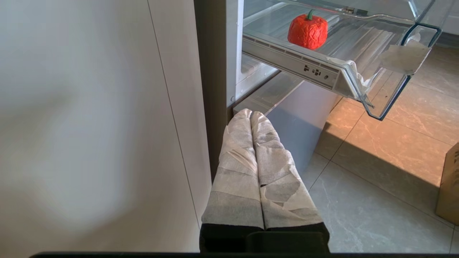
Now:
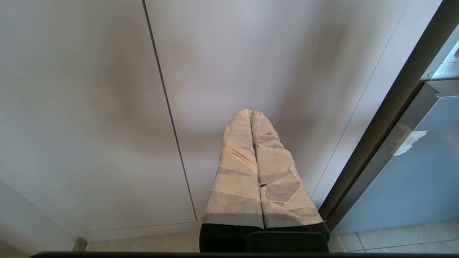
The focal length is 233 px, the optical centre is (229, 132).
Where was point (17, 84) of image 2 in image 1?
out of view
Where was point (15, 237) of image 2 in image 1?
out of view
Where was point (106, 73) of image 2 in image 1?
out of view
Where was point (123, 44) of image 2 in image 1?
out of view
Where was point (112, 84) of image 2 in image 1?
out of view
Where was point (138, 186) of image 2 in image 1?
out of view
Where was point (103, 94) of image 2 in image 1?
out of view
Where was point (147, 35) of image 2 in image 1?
out of view
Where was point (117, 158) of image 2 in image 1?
out of view
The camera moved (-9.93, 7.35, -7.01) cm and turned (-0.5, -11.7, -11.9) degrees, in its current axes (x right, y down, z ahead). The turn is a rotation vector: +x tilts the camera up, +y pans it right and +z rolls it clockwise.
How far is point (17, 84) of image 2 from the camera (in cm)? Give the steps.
In image 1: out of view, so can't triangulate
Depth ≈ 42.0 cm
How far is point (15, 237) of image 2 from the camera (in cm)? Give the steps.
In image 1: out of view, so can't triangulate
Depth ≈ 68.5 cm
